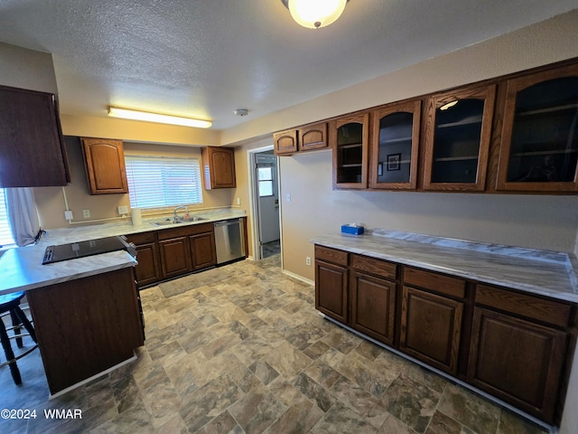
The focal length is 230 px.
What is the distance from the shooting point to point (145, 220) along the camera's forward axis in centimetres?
387

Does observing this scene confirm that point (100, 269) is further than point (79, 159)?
No

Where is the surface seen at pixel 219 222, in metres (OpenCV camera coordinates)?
(-1.26, 0.11, 4.21)

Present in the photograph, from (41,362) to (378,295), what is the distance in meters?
3.05

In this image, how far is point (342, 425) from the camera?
1480 mm

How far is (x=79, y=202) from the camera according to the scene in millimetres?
3270

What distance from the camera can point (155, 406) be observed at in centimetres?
164

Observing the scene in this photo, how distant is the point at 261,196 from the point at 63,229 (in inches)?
130

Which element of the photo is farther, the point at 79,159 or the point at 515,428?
the point at 79,159

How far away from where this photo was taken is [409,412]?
1541 mm

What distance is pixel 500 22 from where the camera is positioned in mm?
1420

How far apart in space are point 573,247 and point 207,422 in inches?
108

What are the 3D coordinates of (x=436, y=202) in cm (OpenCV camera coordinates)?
(136, -13, 216)

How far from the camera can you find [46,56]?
1633 mm

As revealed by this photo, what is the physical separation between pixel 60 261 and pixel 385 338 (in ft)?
9.34

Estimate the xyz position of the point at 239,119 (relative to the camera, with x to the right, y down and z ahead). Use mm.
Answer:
(-753, -1485, 3578)

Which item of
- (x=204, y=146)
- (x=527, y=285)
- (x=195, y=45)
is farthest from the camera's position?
(x=204, y=146)

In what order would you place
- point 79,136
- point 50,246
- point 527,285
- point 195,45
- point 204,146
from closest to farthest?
1. point 527,285
2. point 195,45
3. point 50,246
4. point 79,136
5. point 204,146

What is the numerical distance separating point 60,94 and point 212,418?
3173mm

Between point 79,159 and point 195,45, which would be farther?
point 79,159

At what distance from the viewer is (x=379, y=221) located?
2578 millimetres

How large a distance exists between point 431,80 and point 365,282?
1767mm

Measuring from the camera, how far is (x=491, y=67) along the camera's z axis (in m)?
1.60
